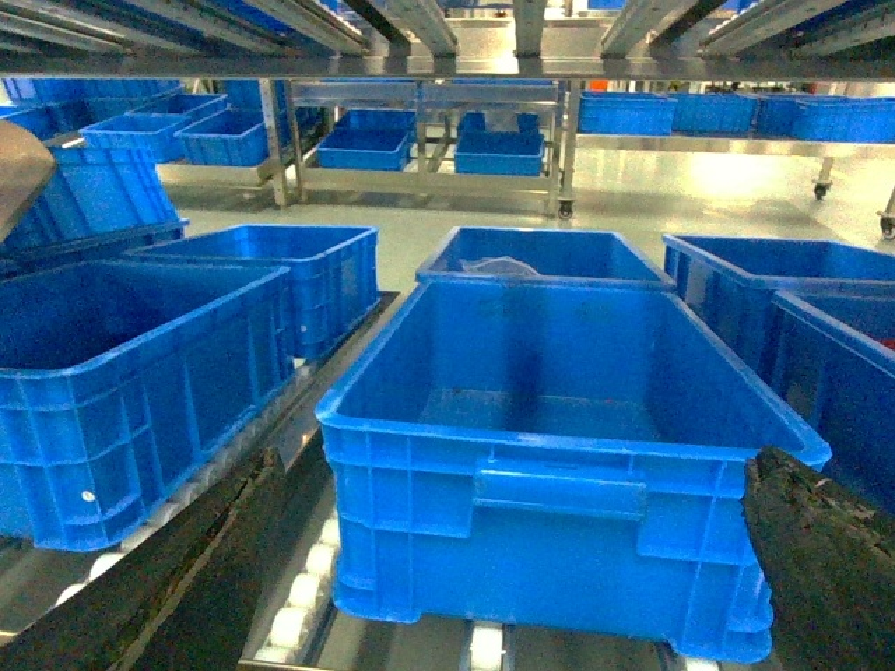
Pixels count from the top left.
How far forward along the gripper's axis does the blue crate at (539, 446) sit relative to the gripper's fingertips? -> 7.2 in
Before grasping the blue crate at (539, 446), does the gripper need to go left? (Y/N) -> N
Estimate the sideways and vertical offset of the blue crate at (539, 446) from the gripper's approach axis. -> 1.4 in right / 5.7 in down
